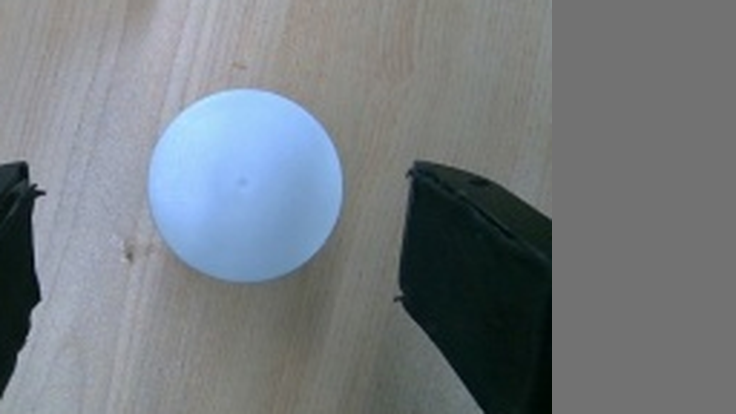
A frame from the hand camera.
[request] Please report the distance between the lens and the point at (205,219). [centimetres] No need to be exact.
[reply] 13 cm
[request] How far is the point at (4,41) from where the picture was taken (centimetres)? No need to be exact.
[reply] 18 cm
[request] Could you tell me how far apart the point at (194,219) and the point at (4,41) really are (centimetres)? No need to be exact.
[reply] 10 cm
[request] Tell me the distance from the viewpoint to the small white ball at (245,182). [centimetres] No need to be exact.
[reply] 13 cm
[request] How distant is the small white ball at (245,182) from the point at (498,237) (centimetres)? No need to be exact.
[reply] 5 cm
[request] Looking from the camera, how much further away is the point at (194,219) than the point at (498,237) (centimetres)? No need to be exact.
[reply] 4 cm
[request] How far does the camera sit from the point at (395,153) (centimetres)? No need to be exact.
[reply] 19 cm
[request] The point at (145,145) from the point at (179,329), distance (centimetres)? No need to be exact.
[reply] 5 cm
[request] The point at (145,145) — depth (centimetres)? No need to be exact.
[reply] 18 cm
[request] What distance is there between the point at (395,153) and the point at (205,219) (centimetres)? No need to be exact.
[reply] 8 cm
